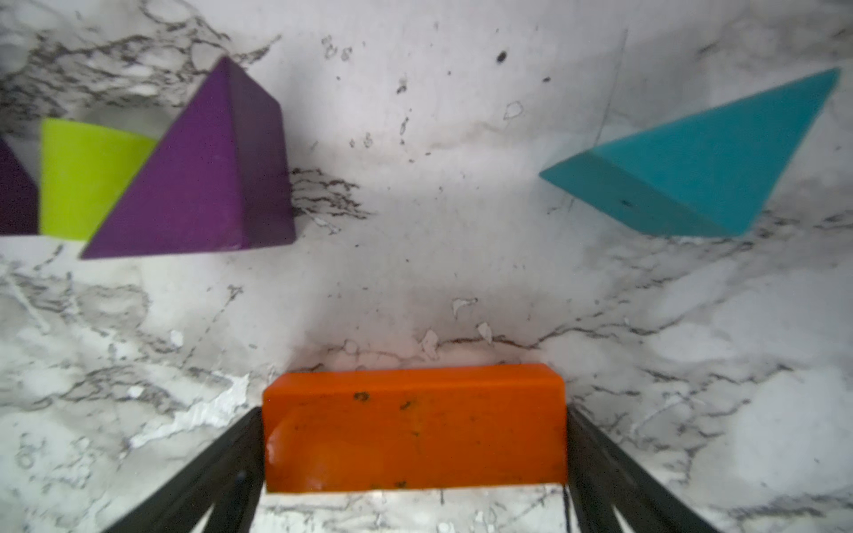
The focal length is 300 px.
Operator: Would tapping the teal block at (685, 178) from the left move it closer to the middle of the image?
Robot: no
Operator: Where would you grab the purple triangle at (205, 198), its left or right side, to pull it in toward the middle of the image?
Robot: right
Operator: If the teal block at (685, 178) tows the orange bar behind it, which way is the pair heading in the image, left or right?
Robot: right
Operator: For the purple triangle to have a larger x coordinate than the orange bar, which way must the x-axis increase across the image: left or right?
Robot: left
